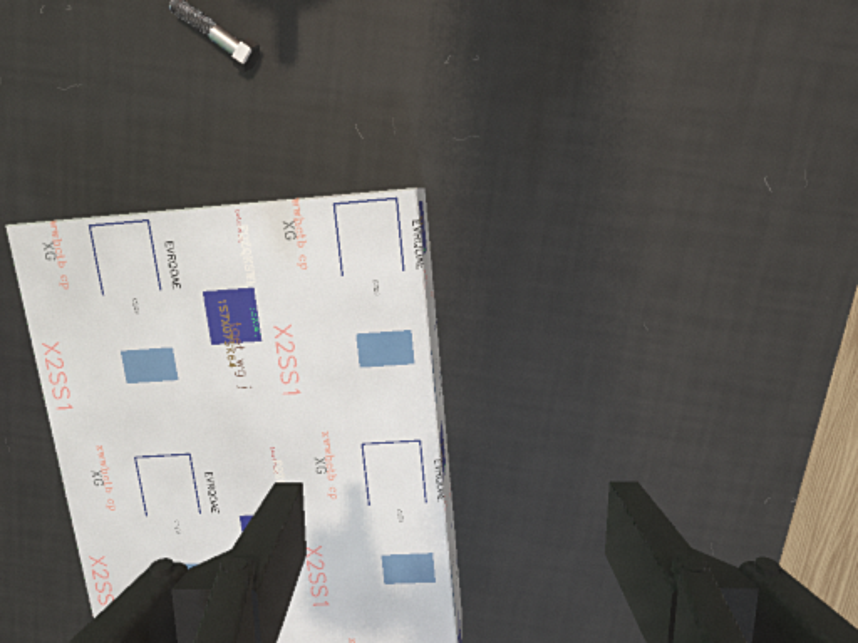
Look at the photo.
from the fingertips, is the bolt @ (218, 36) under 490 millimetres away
yes
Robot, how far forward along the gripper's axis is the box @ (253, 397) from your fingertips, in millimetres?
Close to 94 millimetres.
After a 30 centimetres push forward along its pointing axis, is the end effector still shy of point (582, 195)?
no
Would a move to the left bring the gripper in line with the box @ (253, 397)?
yes
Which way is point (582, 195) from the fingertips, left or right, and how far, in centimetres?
Something like 6.3 centimetres right.
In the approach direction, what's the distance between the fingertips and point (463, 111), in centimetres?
About 14.3 centimetres along the axis.
